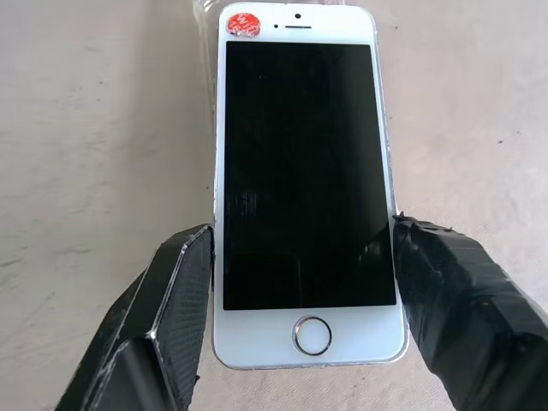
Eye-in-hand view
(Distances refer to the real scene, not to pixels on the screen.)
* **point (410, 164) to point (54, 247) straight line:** 5.1 inches.
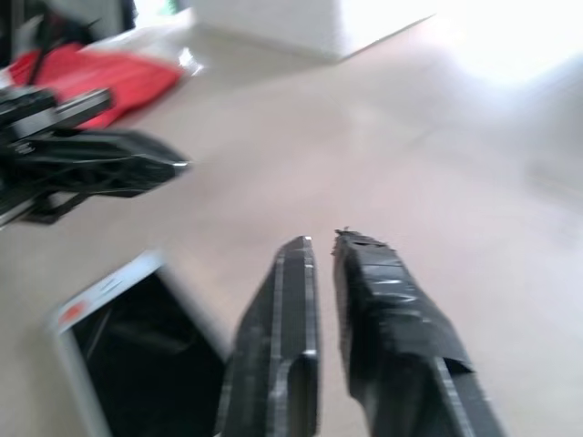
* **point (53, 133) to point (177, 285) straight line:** 3.8 inches.
